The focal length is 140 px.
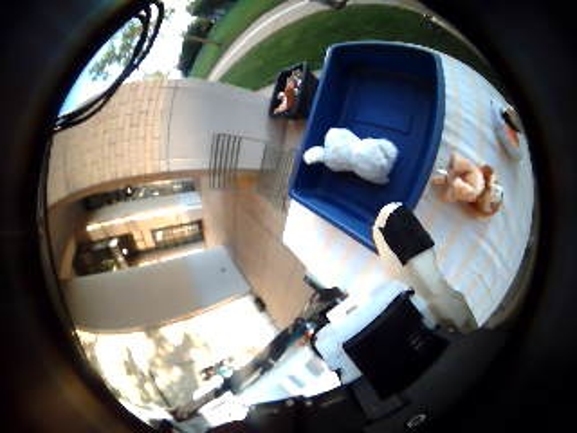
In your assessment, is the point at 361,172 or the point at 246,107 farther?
the point at 246,107

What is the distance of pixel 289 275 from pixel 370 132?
189.4 cm

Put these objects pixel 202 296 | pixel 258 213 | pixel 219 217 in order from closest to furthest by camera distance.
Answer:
pixel 258 213 < pixel 202 296 < pixel 219 217

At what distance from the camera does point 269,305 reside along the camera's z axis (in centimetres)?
250.6

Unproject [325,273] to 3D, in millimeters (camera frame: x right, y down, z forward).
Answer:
(121, 189, 397)

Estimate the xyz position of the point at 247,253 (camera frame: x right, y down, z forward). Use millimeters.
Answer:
(-817, 856, 2767)

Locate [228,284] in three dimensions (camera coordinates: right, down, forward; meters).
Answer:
(-1.485, 1.808, 3.067)

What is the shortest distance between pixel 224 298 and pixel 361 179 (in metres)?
3.582

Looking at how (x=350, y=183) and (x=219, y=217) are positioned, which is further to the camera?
(x=219, y=217)

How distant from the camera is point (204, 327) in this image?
1.988 meters

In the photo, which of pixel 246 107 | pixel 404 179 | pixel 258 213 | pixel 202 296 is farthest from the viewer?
pixel 202 296

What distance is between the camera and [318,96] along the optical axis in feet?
0.726

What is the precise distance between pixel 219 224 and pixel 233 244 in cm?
115.8

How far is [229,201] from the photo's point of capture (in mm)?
3078

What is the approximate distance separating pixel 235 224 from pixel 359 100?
315.3 cm

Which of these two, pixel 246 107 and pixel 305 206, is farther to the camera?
pixel 246 107

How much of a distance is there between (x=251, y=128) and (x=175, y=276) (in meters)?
3.917

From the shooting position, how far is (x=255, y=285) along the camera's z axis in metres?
2.845

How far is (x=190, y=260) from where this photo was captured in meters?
3.370

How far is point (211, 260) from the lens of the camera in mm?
3595

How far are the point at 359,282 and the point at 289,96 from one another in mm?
1356

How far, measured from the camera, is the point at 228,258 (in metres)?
3.777

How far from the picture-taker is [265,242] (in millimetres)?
2139
